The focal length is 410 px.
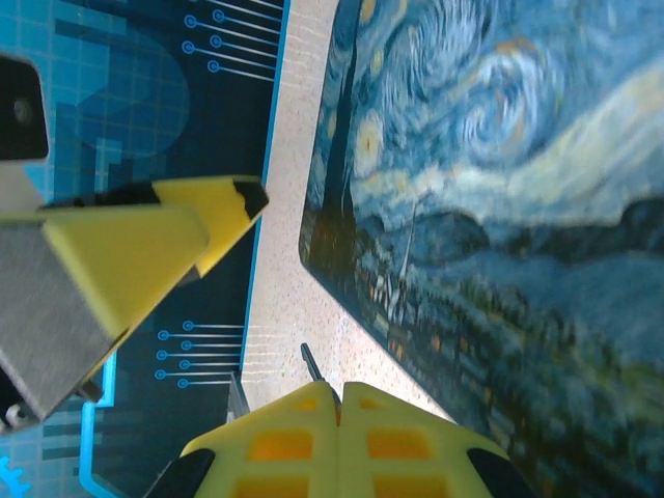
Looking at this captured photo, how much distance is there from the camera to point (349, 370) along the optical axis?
311mm

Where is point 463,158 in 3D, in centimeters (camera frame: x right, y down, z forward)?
(3.1, -2.3, 9.6)

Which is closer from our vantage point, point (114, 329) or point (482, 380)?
point (482, 380)

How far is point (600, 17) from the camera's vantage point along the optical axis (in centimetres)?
6.7

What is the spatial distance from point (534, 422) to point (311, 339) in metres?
0.326

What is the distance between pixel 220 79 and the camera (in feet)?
2.105

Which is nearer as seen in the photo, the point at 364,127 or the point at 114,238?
the point at 114,238

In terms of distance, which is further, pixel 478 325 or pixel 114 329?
pixel 114 329

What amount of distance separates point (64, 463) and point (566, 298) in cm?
85.2

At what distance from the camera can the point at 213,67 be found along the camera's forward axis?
24.96 inches

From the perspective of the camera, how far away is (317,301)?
381mm

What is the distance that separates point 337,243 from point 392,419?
0.096m

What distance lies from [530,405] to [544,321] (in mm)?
16

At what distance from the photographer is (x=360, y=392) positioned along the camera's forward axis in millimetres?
84

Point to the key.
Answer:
(310,360)

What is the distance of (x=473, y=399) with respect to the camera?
0.288 feet

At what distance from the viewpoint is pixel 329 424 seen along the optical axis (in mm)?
71

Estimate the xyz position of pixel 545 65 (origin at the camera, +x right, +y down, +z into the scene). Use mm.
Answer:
(40, -36, 76)
